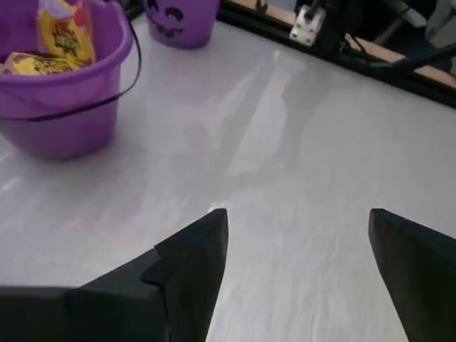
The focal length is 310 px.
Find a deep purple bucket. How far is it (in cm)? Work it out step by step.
Location: (180, 18)
Endpoints: (149, 24), (213, 24)
Size in the image = 213 - 149 = 64 px
Physical size ≈ 10.7 cm
Depth = focal length · physical size / size in the image = 310 · 10.7 / 64 = 51.8 cm
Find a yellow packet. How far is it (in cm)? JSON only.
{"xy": [63, 19], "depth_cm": 32.4}
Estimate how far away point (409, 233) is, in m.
0.083
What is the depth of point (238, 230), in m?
0.356
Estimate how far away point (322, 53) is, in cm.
65.3
